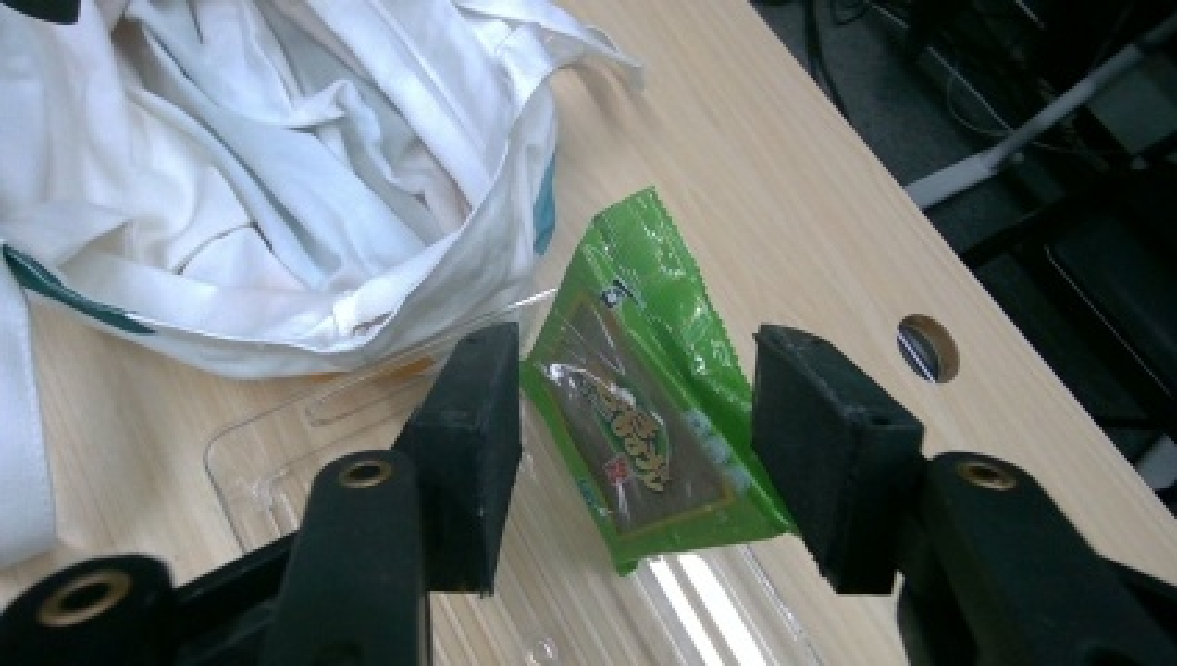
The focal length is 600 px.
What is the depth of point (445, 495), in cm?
7.4
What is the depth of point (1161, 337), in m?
0.781
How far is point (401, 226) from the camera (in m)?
0.313
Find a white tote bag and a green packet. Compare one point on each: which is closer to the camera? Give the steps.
White tote bag: at (276, 162), depth ≈ 29.6 cm
Green packet: at (634, 384), depth ≈ 19.8 cm
Depths: 19.8 < 29.6
Closer: green packet
